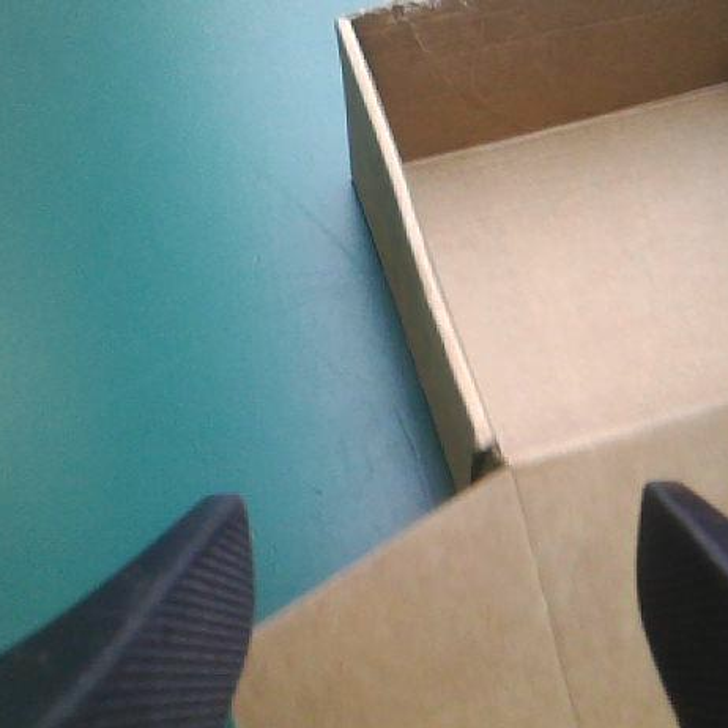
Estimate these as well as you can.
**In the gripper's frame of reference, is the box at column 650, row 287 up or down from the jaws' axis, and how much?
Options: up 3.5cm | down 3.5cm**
down 3.5cm

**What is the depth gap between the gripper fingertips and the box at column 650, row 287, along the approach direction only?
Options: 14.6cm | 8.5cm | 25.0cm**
25.0cm

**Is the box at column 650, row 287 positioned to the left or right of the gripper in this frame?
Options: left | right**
right

